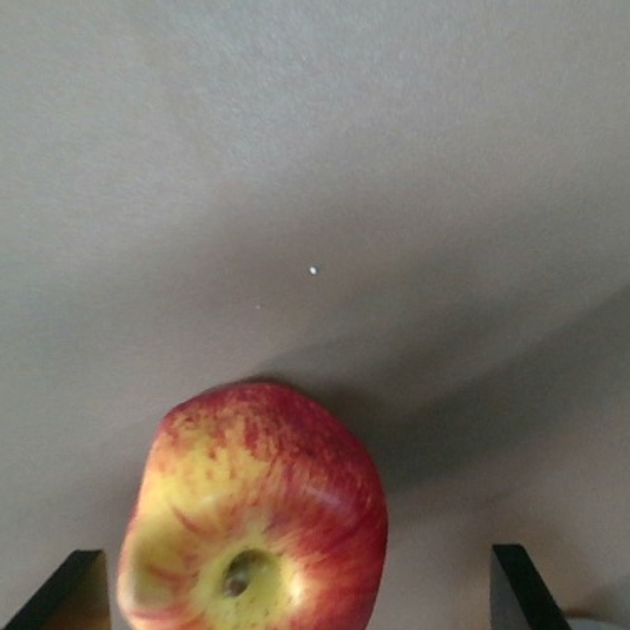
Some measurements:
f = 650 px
L/R offset from the fingertips to the apple: left 1.0 cm
camera depth of the apple: 14.7 cm
Cam-frame fingertip up/down to face the apple: up
